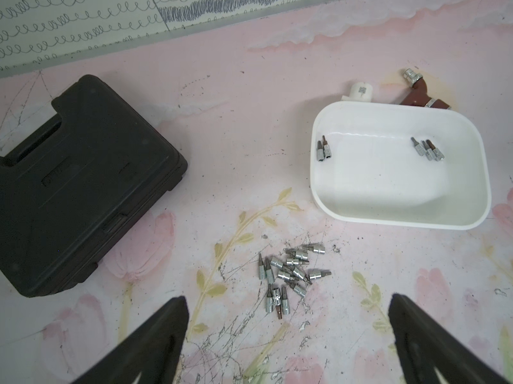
Query: Where would you grab the shut black tool case at (67, 180), its left or right side, to pull it in toward the middle of the image?
Result: right
Query: With the camera held level facing north, which way from centre lies the shut black tool case at (67, 180), east or west?
Result: west
